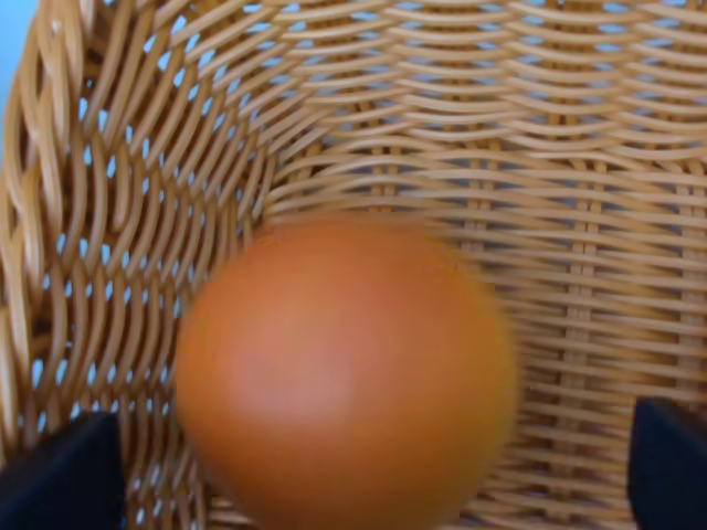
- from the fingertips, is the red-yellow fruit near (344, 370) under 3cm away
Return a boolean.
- True
